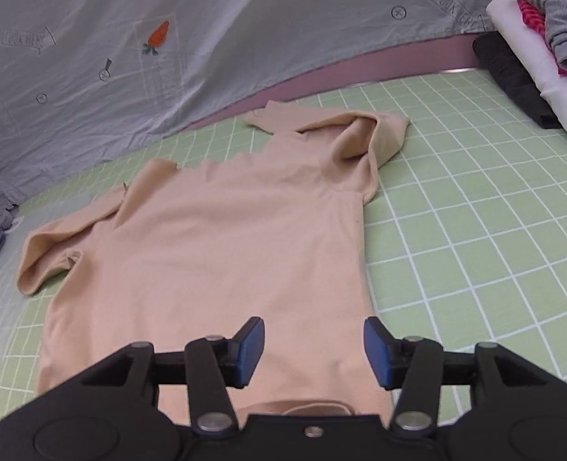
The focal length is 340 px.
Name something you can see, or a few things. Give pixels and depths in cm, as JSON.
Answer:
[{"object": "mat", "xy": [515, 251], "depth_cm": 23.3}, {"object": "shirt", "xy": [218, 251], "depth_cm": 32.9}, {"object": "grey sheet", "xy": [218, 14], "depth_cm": 48.4}]

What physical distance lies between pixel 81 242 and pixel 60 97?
38.2cm

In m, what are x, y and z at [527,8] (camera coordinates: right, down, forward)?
(0.356, -0.345, 0.329)

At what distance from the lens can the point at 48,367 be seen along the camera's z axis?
24.8 centimetres

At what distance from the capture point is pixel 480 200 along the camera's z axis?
28.5cm

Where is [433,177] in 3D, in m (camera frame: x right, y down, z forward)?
(0.155, -0.056, 0.328)

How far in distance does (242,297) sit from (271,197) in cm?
12.6

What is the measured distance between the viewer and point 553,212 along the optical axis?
246 millimetres

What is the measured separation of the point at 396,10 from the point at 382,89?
0.164 m

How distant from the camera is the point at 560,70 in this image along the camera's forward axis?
0.286 m

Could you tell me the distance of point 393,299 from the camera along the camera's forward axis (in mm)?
240

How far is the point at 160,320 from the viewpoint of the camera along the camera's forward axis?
28.5 cm

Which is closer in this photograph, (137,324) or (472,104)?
(137,324)

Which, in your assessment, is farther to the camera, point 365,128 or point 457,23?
point 457,23

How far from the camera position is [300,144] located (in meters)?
0.429

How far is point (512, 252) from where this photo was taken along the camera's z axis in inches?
9.18

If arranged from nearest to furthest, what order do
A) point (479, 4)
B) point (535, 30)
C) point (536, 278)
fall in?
point (536, 278), point (535, 30), point (479, 4)

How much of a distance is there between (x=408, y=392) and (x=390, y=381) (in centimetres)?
2.6
